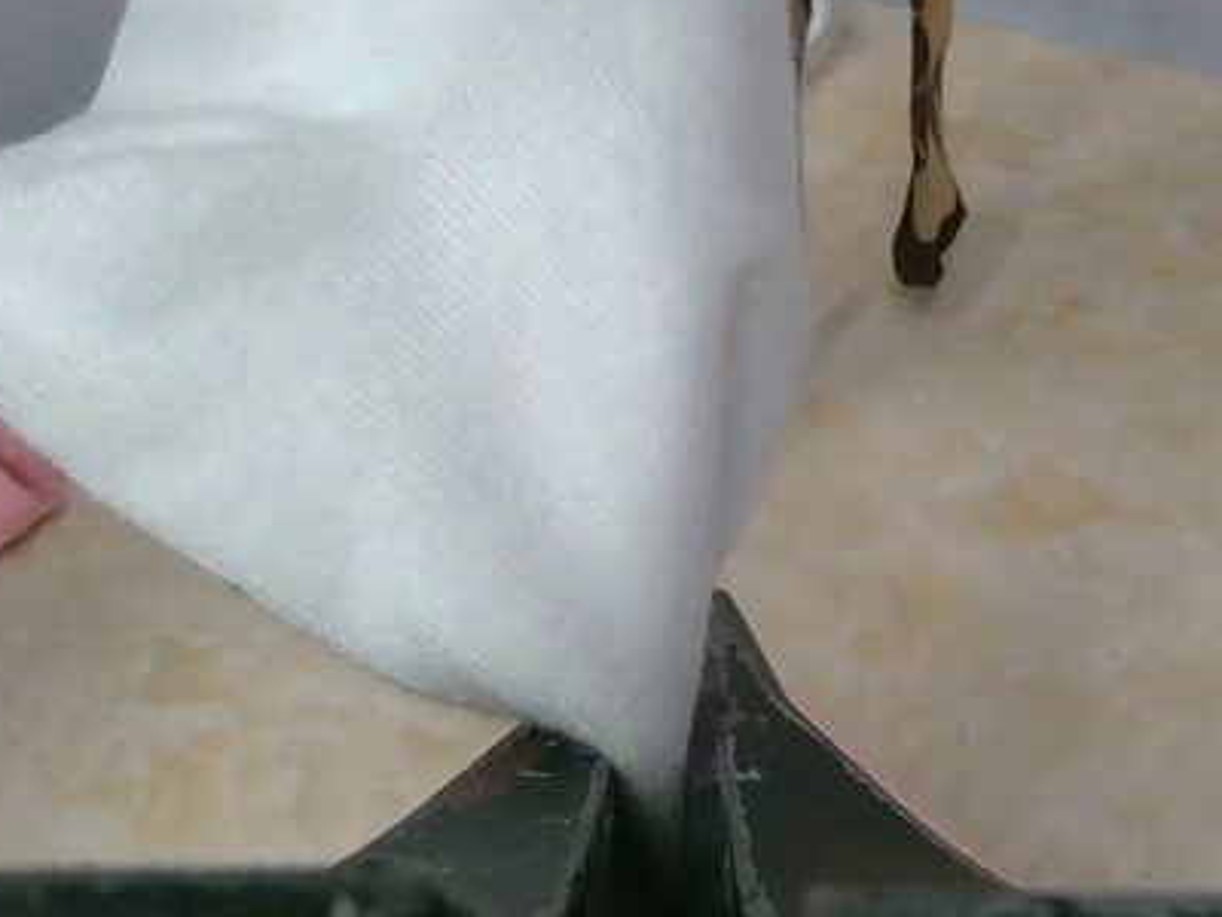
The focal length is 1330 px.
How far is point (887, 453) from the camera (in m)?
0.49
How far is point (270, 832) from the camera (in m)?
0.43
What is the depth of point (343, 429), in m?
0.10
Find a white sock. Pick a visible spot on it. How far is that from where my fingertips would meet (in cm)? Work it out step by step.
Where the fingertips would meet: pixel (677, 620), depth: about 14.9 cm
White sock: pixel (365, 291), depth: about 10.5 cm
Forward = object depth - fingertip depth = 10.5 - 14.9 = -4.4 cm
Right of the fingertips: about -2.4 cm
Down from the fingertips: about -3.2 cm
Total distance = sqrt(forward^2 + right^2 + down^2) = sqrt((-4.4)^2 + (-2.4)^2 + (-3.2)^2) = 5.9 cm
